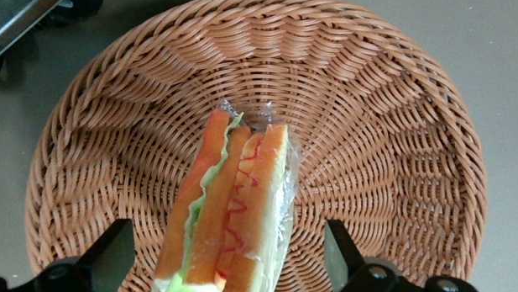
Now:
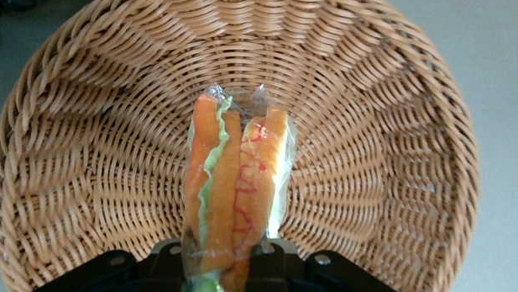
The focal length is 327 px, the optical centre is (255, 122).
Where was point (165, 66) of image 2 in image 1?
[195, 85]
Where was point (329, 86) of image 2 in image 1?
[348, 109]
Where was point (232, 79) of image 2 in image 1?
[257, 100]
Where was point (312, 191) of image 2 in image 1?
[327, 207]
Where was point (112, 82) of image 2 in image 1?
[145, 98]
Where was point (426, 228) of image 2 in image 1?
[433, 247]
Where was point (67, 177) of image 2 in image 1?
[97, 185]
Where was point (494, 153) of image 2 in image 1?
[498, 177]
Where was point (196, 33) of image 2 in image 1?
[227, 55]
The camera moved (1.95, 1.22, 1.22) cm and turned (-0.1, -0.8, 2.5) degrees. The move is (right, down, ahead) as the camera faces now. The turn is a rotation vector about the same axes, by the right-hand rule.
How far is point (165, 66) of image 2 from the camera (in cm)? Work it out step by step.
Match in image 1: (195, 85)
Lens distortion: small
Corrected for the turn = (195, 85) rotated by (0.1, 0.8, -2.5) degrees = (198, 87)
Disparity in x = 198 - 165 = 33 px
Pixels from centre = 198 - 255 = -57 px
Depth = (focal length * move right - pixels from centre * move ahead) / disparity = (327 * 1.95 - (-57) * 1.22) / 33 = (637.65 - (-69.54)) / 33 = 707.19 / 33 = 21.4 cm
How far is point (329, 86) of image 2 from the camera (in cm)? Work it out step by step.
Match in image 1: (348, 109)
Lens distortion: small
Corrected for the turn = (348, 109) rotated by (0.1, 0.8, -2.5) degrees = (352, 104)
Disparity in x = 352 - 329 = 23 px
Pixels from centre = 352 - 255 = 97 px
Depth = (focal length * move right - pixels from centre * move ahead) / disparity = (327 * 1.95 - 97 * 1.22) / 23 = (637.65 - 118.34) / 23 = 519.31 / 23 = 22.6 cm
